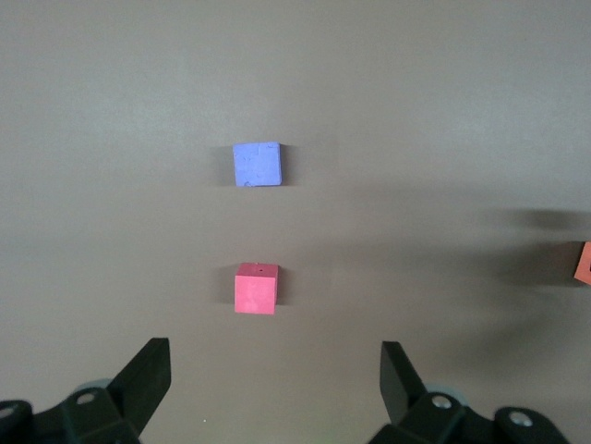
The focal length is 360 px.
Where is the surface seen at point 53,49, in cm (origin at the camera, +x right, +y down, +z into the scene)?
(-35.7, -25.6, 51.6)

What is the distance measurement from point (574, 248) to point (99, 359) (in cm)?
81.9

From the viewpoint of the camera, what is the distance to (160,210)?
0.564 m

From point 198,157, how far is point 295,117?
0.161m

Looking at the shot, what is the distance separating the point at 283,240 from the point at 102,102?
1.122ft

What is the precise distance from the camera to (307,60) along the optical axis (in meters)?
0.519

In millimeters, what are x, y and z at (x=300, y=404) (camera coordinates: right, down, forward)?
(4, 318, 634)

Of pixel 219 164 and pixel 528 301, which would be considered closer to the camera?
pixel 219 164

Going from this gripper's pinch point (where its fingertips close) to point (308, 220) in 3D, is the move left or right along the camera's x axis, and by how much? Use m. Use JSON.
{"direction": "right", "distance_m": 0.027}

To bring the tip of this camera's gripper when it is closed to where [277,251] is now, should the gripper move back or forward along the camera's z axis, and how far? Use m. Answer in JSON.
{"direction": "forward", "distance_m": 0.412}

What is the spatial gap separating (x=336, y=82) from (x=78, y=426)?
0.519m

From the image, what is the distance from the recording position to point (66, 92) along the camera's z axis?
52.8cm

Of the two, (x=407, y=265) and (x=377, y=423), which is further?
(x=377, y=423)

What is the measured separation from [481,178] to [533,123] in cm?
10.8

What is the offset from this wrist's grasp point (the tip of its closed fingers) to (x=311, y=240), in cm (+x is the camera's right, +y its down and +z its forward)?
(3.1, -3.8, 40.9)

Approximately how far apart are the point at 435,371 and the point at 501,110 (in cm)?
44.0

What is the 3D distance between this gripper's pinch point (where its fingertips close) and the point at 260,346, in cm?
47.2

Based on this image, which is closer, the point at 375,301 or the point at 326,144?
the point at 326,144

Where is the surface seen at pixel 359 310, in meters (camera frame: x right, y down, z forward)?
(0.102, 0.140, 0.597)

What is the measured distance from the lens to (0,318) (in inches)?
23.67

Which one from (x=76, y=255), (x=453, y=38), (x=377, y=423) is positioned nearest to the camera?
(x=453, y=38)

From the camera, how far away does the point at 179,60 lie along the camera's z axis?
51.9cm

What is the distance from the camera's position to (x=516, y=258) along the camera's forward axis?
0.578 meters

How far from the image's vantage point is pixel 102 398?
104mm

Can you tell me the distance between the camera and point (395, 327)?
60.3cm

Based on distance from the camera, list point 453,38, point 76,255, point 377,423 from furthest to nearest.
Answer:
point 377,423 → point 76,255 → point 453,38

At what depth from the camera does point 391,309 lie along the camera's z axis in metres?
0.596
